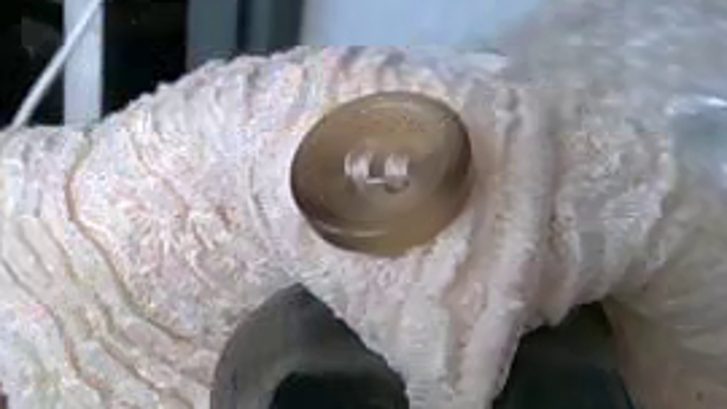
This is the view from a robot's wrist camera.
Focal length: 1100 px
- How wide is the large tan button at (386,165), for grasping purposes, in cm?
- Roughly 1.3cm.
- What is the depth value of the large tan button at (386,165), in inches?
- About 3.1in.
